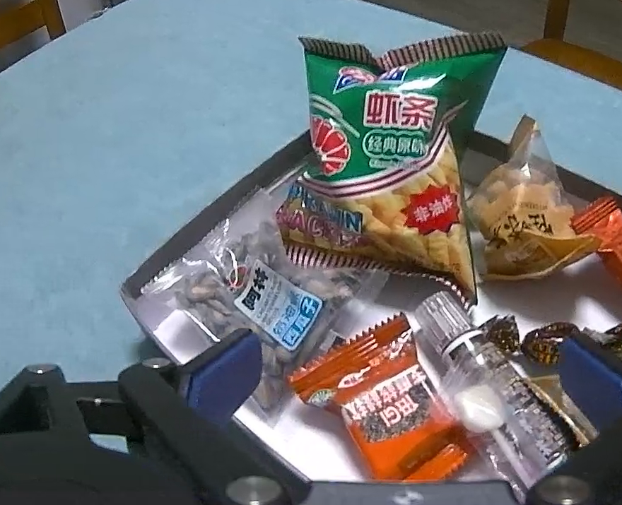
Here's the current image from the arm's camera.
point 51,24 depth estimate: 1119 millimeters.
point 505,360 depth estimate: 208 millimeters.
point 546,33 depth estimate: 1130 millimeters.
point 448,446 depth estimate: 188 millimeters.
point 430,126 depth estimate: 224 millimeters.
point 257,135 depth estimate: 366 millimeters.
